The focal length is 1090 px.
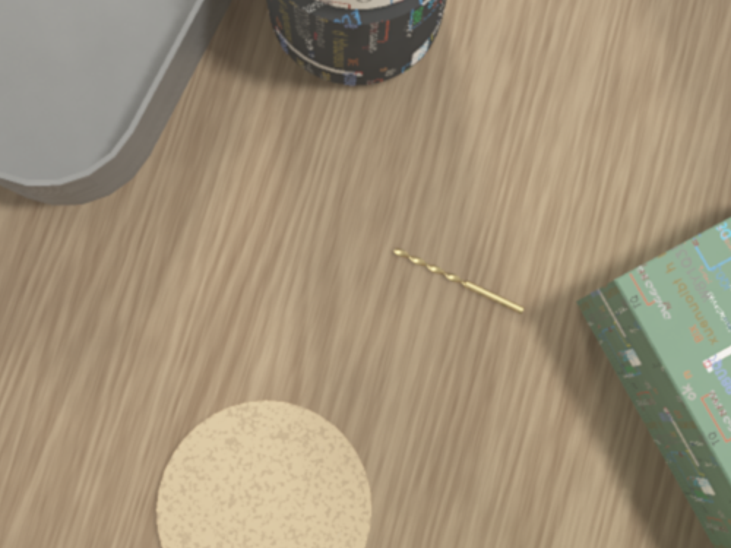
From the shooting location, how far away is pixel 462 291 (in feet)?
1.498

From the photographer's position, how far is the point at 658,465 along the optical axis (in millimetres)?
448

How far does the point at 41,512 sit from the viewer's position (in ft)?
1.446

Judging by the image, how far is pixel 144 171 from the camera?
18.17 inches

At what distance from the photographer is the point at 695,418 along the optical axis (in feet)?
1.261

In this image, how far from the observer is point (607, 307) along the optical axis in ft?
1.366

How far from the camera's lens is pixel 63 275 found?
17.89 inches

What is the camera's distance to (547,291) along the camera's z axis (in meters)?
0.457

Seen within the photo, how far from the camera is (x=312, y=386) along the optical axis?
450 mm
